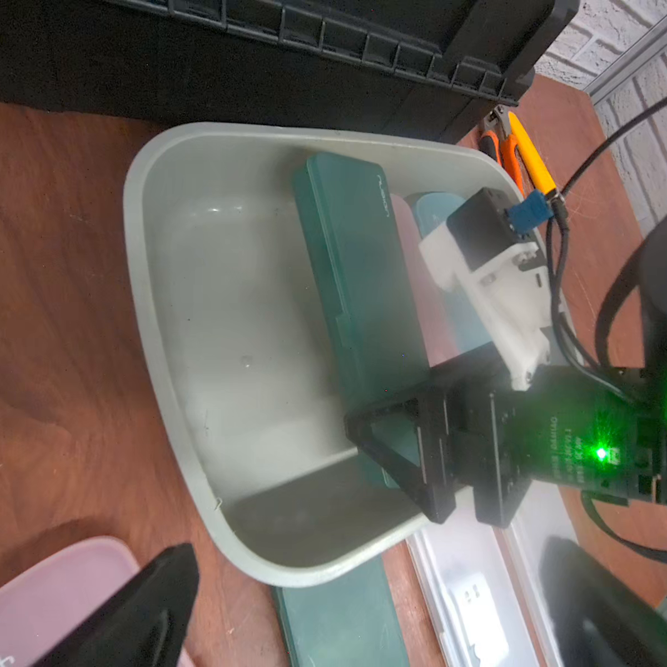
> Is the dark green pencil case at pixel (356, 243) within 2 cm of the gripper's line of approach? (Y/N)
N.
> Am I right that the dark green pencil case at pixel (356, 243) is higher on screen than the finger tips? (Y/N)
Y.
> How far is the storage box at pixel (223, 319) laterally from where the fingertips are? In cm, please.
Left: 10.2 cm.
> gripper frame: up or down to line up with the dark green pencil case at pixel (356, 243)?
Up.
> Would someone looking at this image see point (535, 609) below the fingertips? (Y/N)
Y.
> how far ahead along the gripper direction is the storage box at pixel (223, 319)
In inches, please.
6.8 in.
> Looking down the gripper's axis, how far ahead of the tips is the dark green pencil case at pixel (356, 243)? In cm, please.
18.2 cm.
